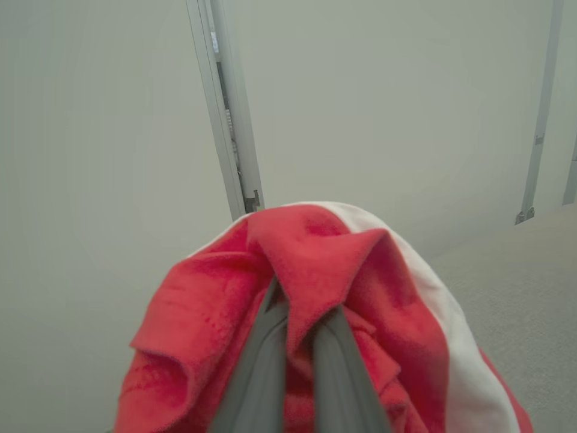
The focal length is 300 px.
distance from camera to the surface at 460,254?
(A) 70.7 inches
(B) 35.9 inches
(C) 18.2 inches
C
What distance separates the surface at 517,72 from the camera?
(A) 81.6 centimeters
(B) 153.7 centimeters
A
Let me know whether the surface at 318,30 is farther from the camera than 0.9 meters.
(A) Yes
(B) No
B
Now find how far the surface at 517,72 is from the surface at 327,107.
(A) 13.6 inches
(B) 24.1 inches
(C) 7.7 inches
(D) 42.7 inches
B
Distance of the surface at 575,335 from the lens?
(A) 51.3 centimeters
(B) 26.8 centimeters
B
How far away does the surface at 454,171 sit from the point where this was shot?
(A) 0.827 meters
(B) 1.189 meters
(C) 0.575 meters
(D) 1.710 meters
A
